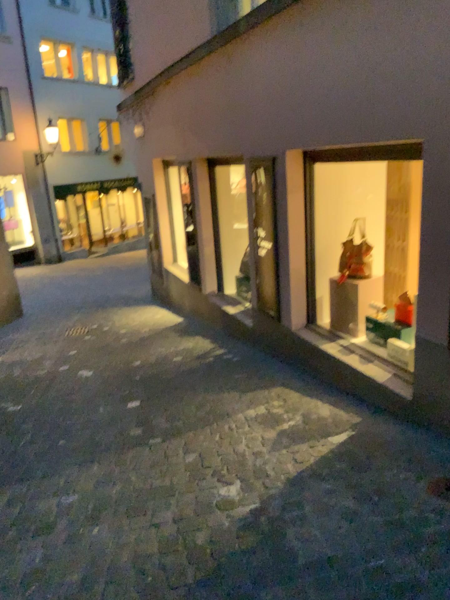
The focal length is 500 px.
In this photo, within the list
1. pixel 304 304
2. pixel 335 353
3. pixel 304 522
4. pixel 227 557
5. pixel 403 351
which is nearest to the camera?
pixel 227 557

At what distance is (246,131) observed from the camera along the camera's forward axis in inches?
178

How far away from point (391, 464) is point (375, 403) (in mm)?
763

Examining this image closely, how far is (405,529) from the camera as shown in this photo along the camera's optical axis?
2.00 m

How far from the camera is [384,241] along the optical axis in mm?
4461

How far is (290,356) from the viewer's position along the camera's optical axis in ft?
14.7

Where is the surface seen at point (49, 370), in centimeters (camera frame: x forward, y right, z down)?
(496, -174, 76)

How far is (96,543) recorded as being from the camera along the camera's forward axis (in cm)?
214

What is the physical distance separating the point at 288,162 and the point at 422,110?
149 cm

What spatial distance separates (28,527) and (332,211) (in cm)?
316

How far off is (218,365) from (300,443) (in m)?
1.72

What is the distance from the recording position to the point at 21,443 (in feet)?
10.8

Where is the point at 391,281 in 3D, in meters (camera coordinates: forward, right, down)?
(4.55, 1.53, -0.11)

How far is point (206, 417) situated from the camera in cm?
337

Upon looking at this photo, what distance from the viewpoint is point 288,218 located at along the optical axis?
4086 mm

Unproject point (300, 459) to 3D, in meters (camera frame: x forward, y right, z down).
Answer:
(2.67, 0.41, 0.89)

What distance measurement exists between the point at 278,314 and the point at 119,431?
5.85 feet

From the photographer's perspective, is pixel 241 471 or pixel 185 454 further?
pixel 185 454

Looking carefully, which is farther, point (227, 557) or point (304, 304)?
point (304, 304)

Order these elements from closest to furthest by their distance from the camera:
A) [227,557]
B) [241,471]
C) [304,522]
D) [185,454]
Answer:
[227,557]
[304,522]
[241,471]
[185,454]

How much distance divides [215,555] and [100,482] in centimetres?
96

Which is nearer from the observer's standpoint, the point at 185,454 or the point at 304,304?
the point at 185,454

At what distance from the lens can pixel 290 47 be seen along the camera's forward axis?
11.9 ft
